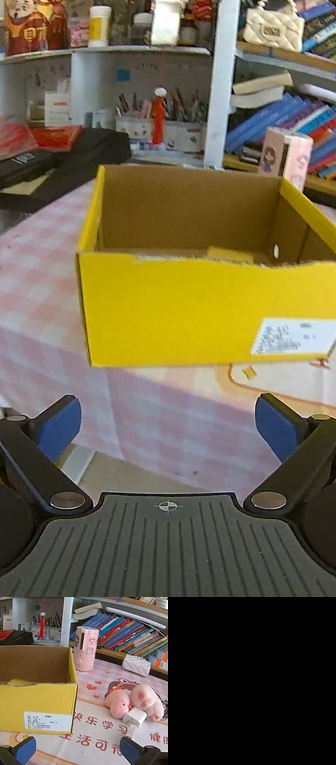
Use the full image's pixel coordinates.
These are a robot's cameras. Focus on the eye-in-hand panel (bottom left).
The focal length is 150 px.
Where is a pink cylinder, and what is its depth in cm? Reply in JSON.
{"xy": [85, 648], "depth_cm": 49.9}
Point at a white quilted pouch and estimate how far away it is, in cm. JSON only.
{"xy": [137, 664], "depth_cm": 58.0}
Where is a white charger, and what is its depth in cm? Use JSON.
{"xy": [134, 717], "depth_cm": 32.4}
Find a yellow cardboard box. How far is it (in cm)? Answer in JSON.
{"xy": [16, 706], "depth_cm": 24.2}
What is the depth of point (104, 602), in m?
0.648
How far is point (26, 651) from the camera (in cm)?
38.7
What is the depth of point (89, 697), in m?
0.416
